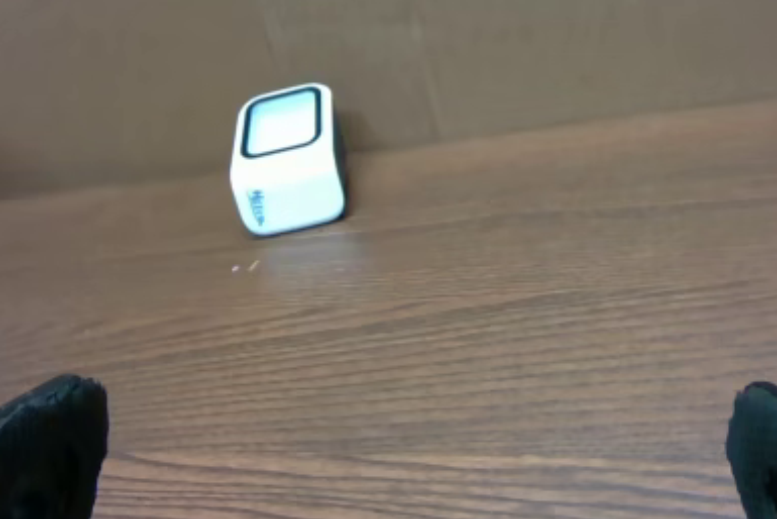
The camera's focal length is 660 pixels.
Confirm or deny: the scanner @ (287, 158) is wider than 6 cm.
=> Yes.
